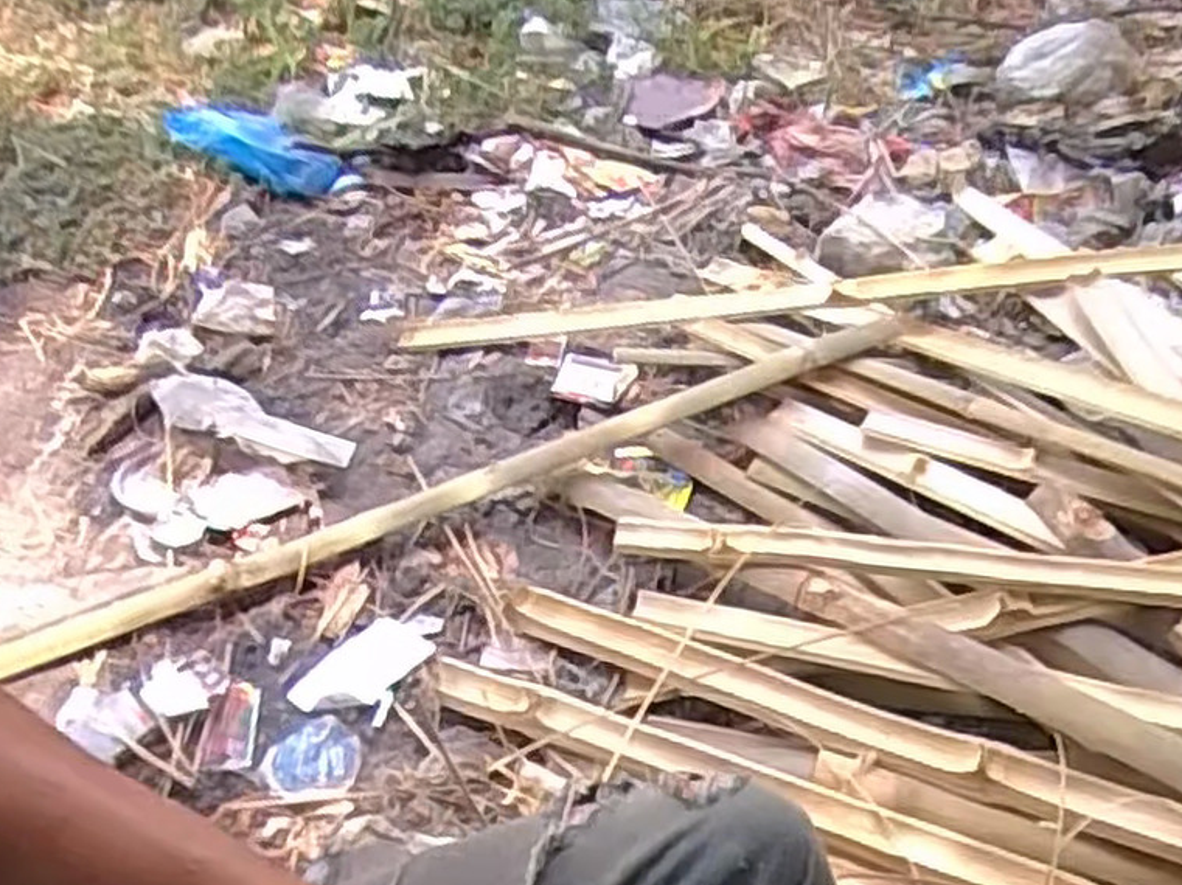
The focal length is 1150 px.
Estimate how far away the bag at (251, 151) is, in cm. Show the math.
Endpoints: (175, 107), (345, 189)
True size ≈ 23.6 cm
Apparent size = √((345 - 175)² + (189 - 107)²) = 189 px
Distance from the camera = focal length · true size / apparent size = 1150 · 23.6 / 189 = 143.6 cm
